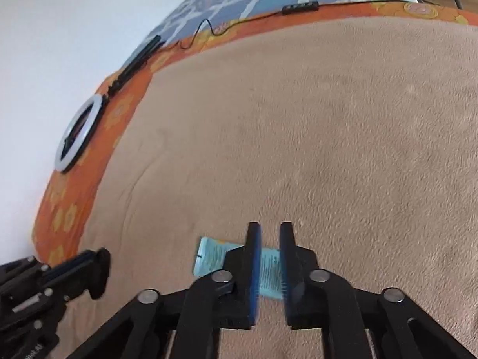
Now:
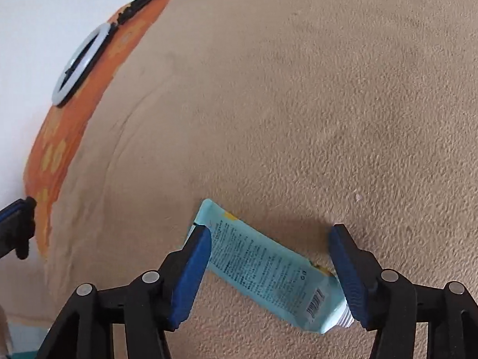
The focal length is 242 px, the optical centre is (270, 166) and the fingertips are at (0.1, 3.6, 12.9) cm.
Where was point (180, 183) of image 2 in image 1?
[184, 230]
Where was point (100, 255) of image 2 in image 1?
[123, 293]
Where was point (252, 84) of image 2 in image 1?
[225, 153]
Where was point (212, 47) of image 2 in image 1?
[194, 124]
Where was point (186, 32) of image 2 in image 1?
[172, 111]
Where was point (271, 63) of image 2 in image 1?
[237, 135]
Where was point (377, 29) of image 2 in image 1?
[313, 93]
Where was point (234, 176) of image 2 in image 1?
[220, 221]
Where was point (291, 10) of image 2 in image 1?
[249, 86]
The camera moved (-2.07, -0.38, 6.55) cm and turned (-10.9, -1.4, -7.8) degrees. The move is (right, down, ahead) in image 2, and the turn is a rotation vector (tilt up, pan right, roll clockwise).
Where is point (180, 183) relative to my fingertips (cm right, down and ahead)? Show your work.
Same point in image 1: (184, 230)
Lens distortion: too large to triangulate
Depth by eye ~ 16.1 cm
Right of the camera ~ -6.3 cm
Down from the camera ~ 1.1 cm
From the fingertips = (right, down, depth) - fingertips = (-6.3, 1.1, 16.1) - (0.1, 3.6, 12.9) = (-6.4, -2.5, 3.2) cm
Would the fingertips close on that exact spot? no
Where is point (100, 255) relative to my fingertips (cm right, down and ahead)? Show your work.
Same point in image 1: (123, 293)
Lens distortion: too large to triangulate
Depth by eye ~ 16.8 cm
Right of the camera ~ -15.3 cm
Down from the camera ~ 8.0 cm
From the fingertips = (right, down, depth) - fingertips = (-15.3, 8.0, 16.8) - (0.1, 3.6, 12.9) = (-15.4, 4.4, 3.9) cm
Would the fingertips close on that exact spot? no
